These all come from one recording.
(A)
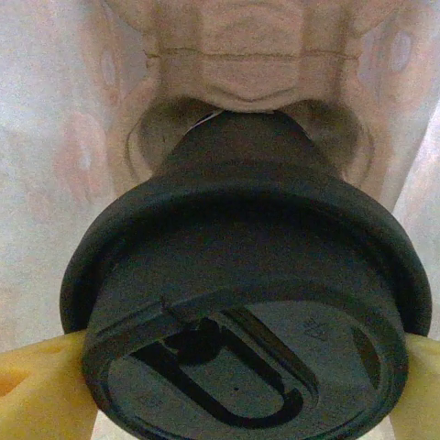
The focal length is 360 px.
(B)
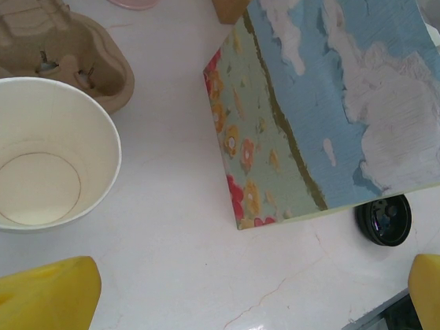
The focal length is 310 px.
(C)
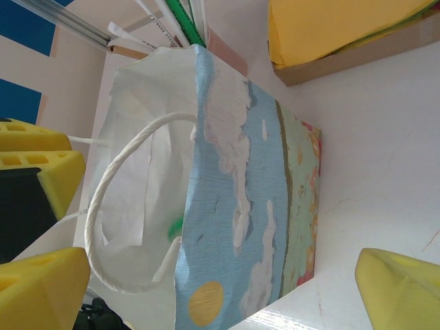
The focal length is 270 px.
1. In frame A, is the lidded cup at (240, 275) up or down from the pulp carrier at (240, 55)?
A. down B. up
A.
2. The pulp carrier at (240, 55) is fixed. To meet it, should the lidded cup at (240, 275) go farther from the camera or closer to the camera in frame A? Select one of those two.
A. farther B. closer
A.
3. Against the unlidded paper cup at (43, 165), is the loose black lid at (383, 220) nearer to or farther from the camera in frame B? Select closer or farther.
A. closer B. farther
B.
